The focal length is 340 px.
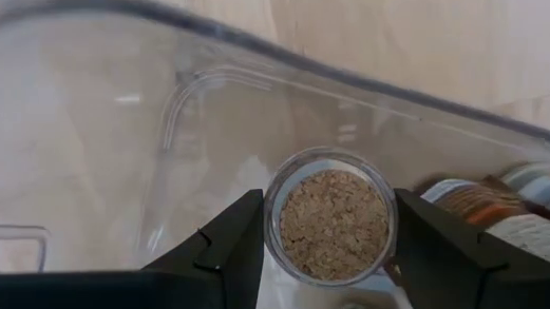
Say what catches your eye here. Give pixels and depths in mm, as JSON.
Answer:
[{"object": "bin", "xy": [112, 89], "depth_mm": 150}, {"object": "jar", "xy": [334, 225], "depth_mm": 87}]

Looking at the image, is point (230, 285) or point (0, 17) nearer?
point (230, 285)

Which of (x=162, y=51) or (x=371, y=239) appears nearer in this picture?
(x=371, y=239)

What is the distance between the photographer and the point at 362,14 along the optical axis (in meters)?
0.148

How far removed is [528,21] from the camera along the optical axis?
0.505 ft

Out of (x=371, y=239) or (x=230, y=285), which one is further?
(x=371, y=239)

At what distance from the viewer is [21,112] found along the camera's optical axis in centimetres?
15.0

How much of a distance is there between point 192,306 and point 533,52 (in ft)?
0.627

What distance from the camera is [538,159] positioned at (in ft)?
0.567

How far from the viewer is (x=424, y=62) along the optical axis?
0.156 m

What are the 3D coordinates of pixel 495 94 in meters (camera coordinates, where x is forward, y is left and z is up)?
(0.163, -0.111, 0.030)

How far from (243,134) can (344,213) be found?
0.082 m

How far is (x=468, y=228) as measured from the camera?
7.4 cm

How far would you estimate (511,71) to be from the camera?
0.160 meters

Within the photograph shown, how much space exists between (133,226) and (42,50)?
0.086m

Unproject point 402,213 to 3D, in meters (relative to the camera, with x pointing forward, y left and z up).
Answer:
(0.090, -0.034, -0.016)

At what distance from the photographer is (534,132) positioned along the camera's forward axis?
0.556ft

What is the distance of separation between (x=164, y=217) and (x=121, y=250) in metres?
0.027
